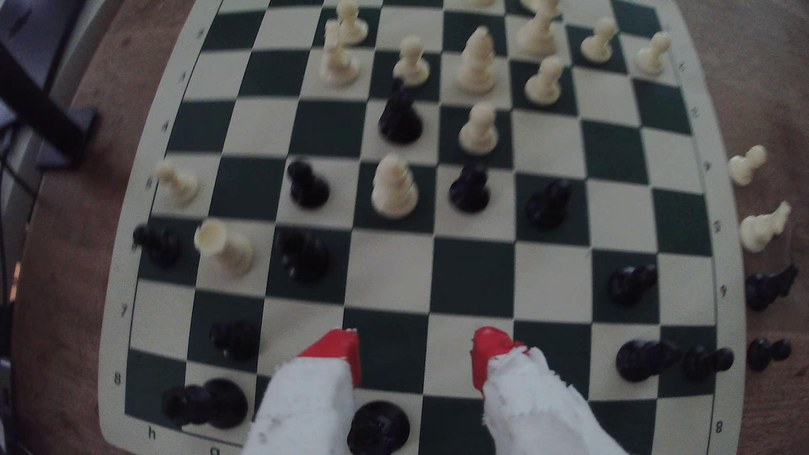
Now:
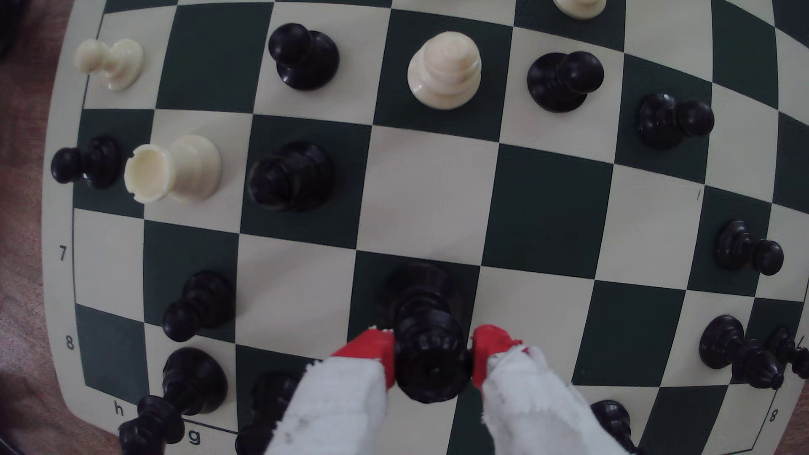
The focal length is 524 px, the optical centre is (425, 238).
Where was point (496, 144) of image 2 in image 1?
[432, 237]
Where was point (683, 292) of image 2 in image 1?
[589, 325]
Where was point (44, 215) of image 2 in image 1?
[110, 284]
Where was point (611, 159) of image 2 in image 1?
[512, 240]
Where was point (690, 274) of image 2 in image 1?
[592, 311]
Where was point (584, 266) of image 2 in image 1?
[504, 310]
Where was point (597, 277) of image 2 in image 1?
[515, 317]
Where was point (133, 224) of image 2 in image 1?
[186, 291]
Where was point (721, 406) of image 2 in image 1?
[655, 419]
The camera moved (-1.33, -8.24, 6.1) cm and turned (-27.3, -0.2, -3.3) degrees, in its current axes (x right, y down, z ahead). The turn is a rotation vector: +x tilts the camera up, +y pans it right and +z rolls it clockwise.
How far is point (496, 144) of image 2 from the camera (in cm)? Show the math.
Match in image 1: (432, 237)
Lens distortion: small
Without the rotation = (432, 237) rotated by (27.3, 0.2, 3.3) degrees = (443, -33)
Shift in y = -33 - 144 = -177 px
Pixels from centre = -33 - 238 = -271 px
Depth = (focal length * move down - pixels from centre * move ahead) / shift = (524 * (-8.24) - (-271) * 6.1) / (-177) = (-4317.76 - (-1653.1)) / (-177) = -2664.66 / (-177) = 15.1 cm
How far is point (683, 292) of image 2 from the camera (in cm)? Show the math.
Match in image 1: (589, 325)
Lens distortion: too large to triangulate
Depth by eye: about 15.9 cm
